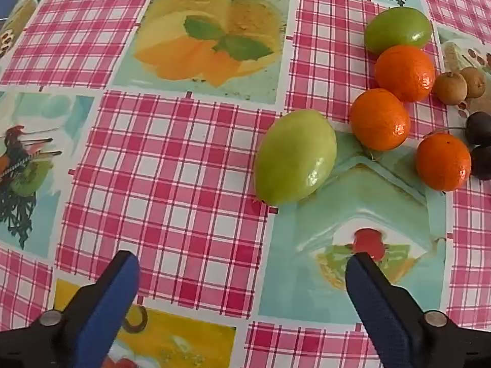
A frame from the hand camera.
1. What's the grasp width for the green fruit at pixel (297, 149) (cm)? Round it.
4 centimeters.
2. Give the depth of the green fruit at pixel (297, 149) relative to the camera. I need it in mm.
149 millimeters.
